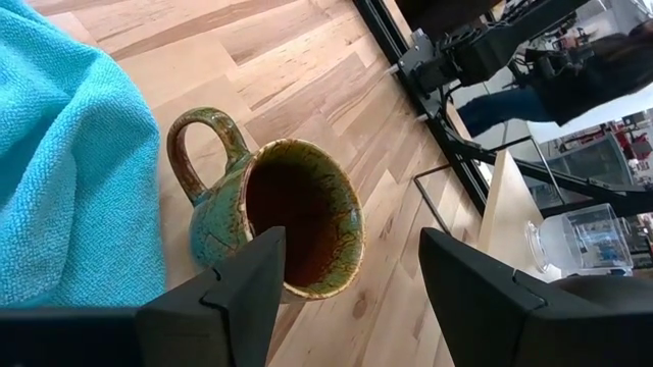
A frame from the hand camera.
What's the depth to the brown mug @ (291,219)? Use a full sentence.
Answer: From where the picture was taken, the brown mug @ (291,219) is about 26.9 cm away.
Could you work out the distance between the brown mug @ (291,219) and the turquoise cloth @ (71,173)? Use a full sentence.
Answer: A straight line from the brown mug @ (291,219) to the turquoise cloth @ (71,173) would be 14.9 cm long.
Which one is less deep in the scene, the spot at (410,255) or the spot at (516,247)? Use a full sentence.
Answer: Between the spot at (410,255) and the spot at (516,247), the one closer to the camera is the spot at (516,247).
What's the distance from my viewpoint to the spot at (452,45)? Use a full sentence.
Answer: The spot at (452,45) is at a depth of 57.6 cm.
How far from the camera would you say the spot at (518,236) is? Use a full sentence.
Answer: In this image, the depth of the spot at (518,236) is roughly 38.1 cm.
Camera-to-turquoise cloth @ (71,173) range? Use a full sentence.
Answer: The distance from the camera to the turquoise cloth @ (71,173) is 20.1 cm.
Find the distance between the spot at (174,253) and the camera. Use a full sentence.
Answer: The spot at (174,253) has a depth from the camera of 25.3 cm.
What's the camera's distance to the spot at (601,238)? Use a full sentence.
Answer: The distance between the camera and the spot at (601,238) comes out to 35.2 cm.
